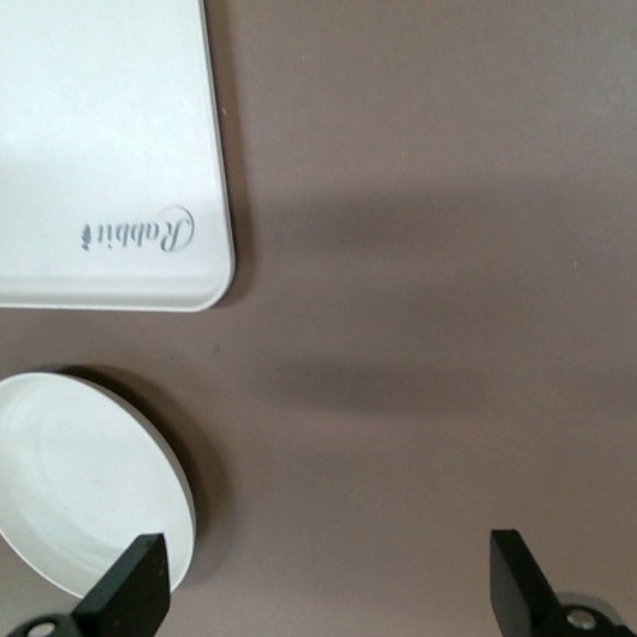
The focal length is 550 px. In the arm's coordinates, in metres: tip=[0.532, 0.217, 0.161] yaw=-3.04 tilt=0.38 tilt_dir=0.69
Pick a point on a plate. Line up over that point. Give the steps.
Plate: pixel (74, 489)
Going straight down, the gripper lands at: (434, 360)
Error right in the image ≈ -0.280 m
Error up in the image ≈ -0.135 m
Image right, in the arm's axes = (cos(yaw), sin(yaw)) = (cos(-3.04), sin(-3.04)) = (-0.995, -0.101)
Image up, in the arm's axes = (-sin(yaw), cos(yaw)) = (0.101, -0.995)
Move = error right × image right + error up × image up = -0.280 × (-0.995, -0.101) + (-0.135) × (0.101, -0.995) = (0.265, 0.163) m
Target = tip + move = (0.532, 0.217) + (0.265, 0.163) = (0.797, 0.380) m
Length of the move = √(0.265² + 0.163²) = 0.311 m
Already lined up (within 0.02 m)? 0.311 ≥ 0.02, so no
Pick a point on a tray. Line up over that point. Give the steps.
Tray: pixel (53, 156)
Going straight down, the gripper lands at: (434, 360)
Error right in the image ≈ -0.243 m
Error up in the image ≈ 0.113 m
Image right, in the arm's axes = (cos(yaw), sin(yaw)) = (cos(-3.04), sin(-3.04)) = (-0.995, -0.101)
Image up, in the arm's axes = (-sin(yaw), cos(yaw)) = (0.101, -0.995)
Move = error right × image right + error up × image up = -0.243 × (-0.995, -0.101) + 0.113 × (0.101, -0.995) = (0.253, -0.088) m
Target = tip + move = (0.532, 0.217) + (0.253, -0.088) = (0.785, 0.129) m
Length of the move = √(0.253² + (-0.088)²) = 0.268 m
Already lined up (within 0.02 m)? 0.268 ≥ 0.02, so no
